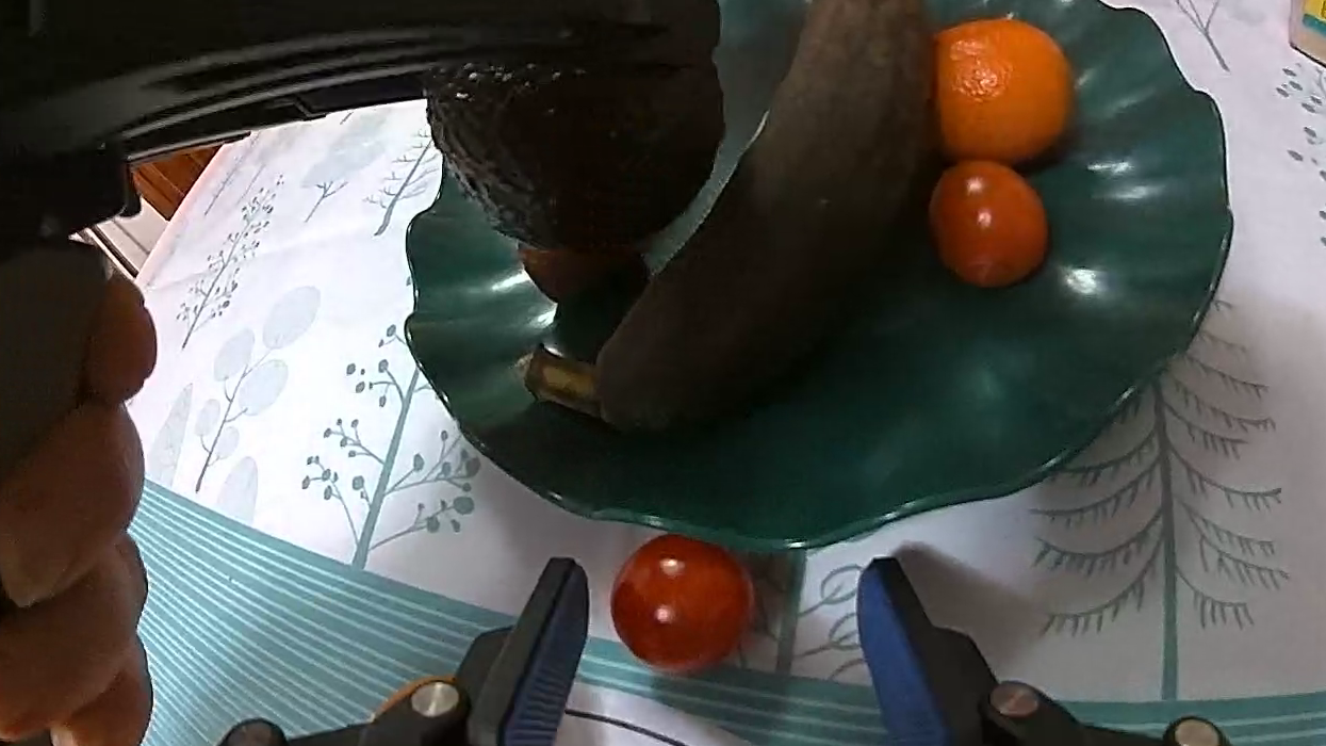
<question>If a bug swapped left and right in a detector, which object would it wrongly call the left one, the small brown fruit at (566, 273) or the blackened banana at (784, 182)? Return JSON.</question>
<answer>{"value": "the blackened banana"}</answer>
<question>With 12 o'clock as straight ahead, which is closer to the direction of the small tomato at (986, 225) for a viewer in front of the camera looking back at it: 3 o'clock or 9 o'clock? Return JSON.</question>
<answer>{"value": "9 o'clock"}</answer>
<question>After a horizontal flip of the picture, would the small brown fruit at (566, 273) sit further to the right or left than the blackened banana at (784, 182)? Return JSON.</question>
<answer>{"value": "right"}</answer>
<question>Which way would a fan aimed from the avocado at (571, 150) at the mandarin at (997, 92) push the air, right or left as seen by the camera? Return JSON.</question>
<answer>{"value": "right"}</answer>
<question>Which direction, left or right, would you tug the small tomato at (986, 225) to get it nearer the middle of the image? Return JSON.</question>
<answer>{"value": "left"}</answer>
